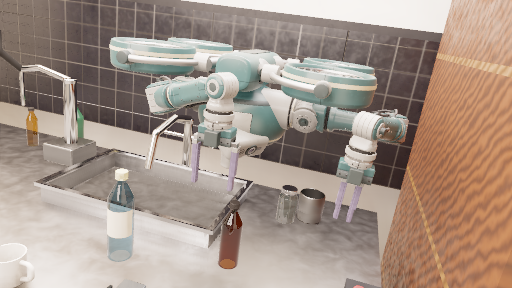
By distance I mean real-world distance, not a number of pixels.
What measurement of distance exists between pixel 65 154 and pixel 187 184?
0.525 m

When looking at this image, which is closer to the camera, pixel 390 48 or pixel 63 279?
pixel 63 279

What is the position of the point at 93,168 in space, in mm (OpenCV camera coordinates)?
(-653, 98, 1500)

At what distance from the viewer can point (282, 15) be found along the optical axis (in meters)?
1.805

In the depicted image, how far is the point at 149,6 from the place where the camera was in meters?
1.926

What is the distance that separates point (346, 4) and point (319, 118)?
3.234 feet

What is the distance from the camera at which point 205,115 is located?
0.818 meters

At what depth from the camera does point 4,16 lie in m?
2.191

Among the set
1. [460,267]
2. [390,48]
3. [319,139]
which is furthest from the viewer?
[319,139]

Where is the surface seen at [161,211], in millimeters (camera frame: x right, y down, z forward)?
(-331, 236, 1305)

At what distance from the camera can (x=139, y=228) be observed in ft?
3.926

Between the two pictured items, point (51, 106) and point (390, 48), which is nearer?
point (390, 48)

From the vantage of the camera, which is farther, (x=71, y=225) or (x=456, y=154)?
(x=71, y=225)

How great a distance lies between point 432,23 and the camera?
1.725m

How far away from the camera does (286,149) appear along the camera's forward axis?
1922 mm

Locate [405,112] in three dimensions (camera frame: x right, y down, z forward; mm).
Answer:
(687, -145, 1716)

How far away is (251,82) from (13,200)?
36.35 inches

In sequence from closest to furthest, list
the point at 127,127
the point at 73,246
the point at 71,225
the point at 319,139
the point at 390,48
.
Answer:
the point at 73,246 < the point at 71,225 < the point at 390,48 < the point at 319,139 < the point at 127,127

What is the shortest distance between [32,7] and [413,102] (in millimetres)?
2115

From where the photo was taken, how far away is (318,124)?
1080 mm

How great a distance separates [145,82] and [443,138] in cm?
151.3

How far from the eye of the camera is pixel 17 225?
113.4cm

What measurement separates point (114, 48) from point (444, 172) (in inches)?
39.02
